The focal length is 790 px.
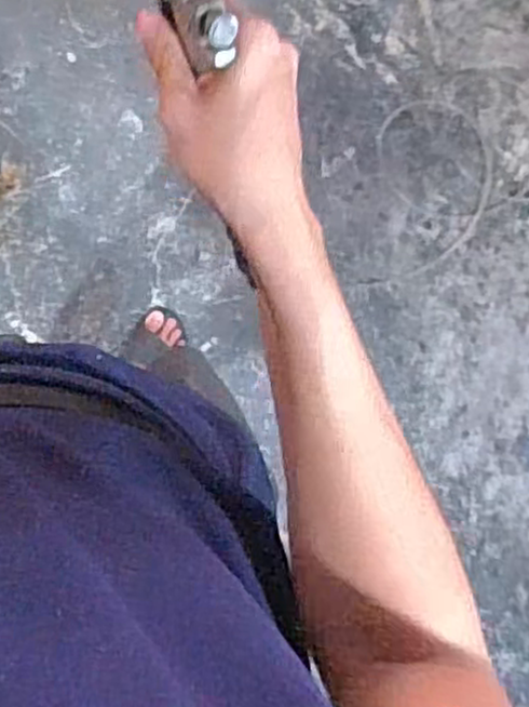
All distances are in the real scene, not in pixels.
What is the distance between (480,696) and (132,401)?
0.236 m

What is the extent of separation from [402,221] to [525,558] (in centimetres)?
63.0

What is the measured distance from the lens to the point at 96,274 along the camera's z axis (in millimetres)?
1350

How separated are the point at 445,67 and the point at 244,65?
119.8cm

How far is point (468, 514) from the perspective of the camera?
4.968 ft

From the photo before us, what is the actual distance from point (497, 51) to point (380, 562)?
1309 mm

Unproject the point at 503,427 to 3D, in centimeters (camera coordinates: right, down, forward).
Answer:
(41.0, 12.2, 151.6)

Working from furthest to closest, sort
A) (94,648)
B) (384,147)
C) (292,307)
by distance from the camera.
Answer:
1. (384,147)
2. (292,307)
3. (94,648)

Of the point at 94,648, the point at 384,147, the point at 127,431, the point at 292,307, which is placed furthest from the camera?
the point at 384,147

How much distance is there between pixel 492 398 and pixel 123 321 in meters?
0.673

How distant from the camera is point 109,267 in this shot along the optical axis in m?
1.356

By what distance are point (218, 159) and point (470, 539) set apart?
126.5 centimetres

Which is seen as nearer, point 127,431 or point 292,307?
point 292,307

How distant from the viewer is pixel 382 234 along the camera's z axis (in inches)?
57.20

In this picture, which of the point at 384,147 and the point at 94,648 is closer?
the point at 94,648

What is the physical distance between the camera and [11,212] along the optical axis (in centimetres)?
129.5

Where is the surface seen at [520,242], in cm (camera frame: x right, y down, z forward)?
(45.1, -20.9, 151.7)

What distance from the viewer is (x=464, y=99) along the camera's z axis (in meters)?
1.477

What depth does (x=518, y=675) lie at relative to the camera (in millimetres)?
1544

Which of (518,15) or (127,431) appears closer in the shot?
(127,431)

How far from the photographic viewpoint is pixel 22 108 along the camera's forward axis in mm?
1287

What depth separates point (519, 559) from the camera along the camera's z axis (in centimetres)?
152.9

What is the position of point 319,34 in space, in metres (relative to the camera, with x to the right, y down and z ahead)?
(0.095, -0.580, 1.414)
